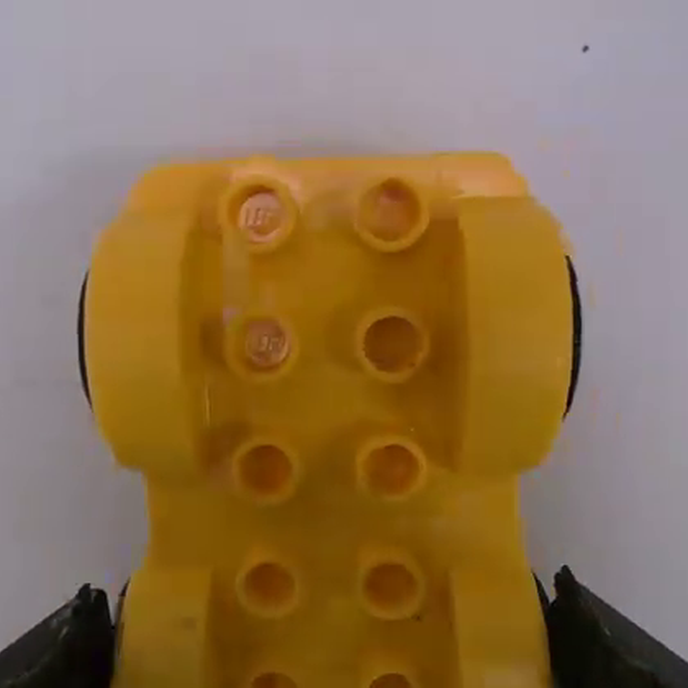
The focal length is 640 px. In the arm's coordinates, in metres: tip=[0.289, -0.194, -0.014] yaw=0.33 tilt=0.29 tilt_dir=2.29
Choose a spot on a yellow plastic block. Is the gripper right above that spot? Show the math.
Yellow plastic block: at (328, 341)
Where the gripper would land: (318, 624)
Gap right in the picture ≈ 0.002 m
Gap up in the picture ≈ 0.043 m
Picture right, in the arm's axes = (cos(yaw), sin(yaw)) = (cos(0.33), sin(0.33)) = (0.946, 0.324)
Picture up, in the arm's axes = (-sin(yaw), cos(yaw)) = (-0.324, 0.946)
Move = gap right · picture right + gap up · picture up = 0.002 · (0.946, 0.324) + 0.043 · (-0.324, 0.946) = (-0.012, 0.041) m
New position = tip + move = (0.289, -0.194) + (-0.012, 0.041) = (0.277, -0.153) m
Length of the move = √((-0.012)² + 0.041²) = 0.043 m
Lined up (within 0.02 m)? 0.043 ≥ 0.02, so no
